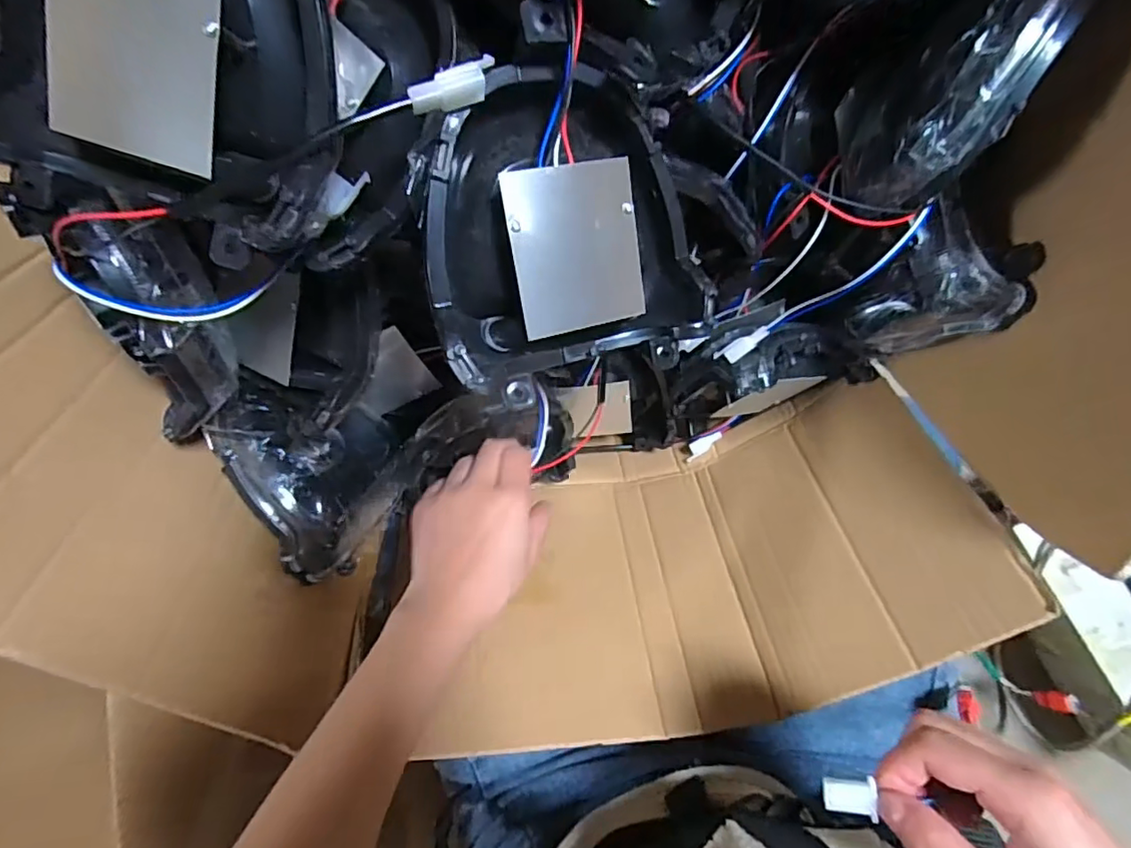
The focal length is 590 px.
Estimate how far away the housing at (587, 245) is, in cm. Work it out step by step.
Endpoints: (550, 67), (550, 370)
Physical size ≈ 14.8 cm
Apparent size = 370 − 67 = 303 px
Depth = focal length × physical size / apparent size = 590 × 14.8 / 303 = 28.8 cm
